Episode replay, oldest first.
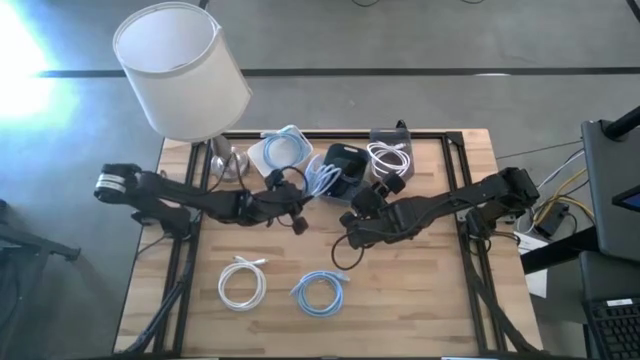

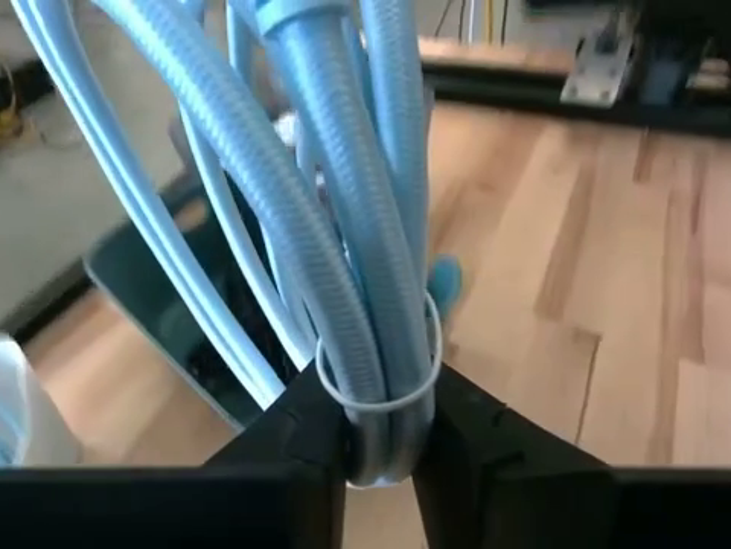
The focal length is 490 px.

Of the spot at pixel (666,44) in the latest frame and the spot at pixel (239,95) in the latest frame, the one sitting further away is the spot at pixel (666,44) in the latest frame.
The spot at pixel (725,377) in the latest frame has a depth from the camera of 310 millimeters.
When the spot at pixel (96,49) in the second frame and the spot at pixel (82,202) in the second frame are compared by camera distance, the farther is the spot at pixel (96,49) in the second frame.
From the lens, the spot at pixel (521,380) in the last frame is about 317 millimeters away.
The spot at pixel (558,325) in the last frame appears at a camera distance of 346 millimeters.
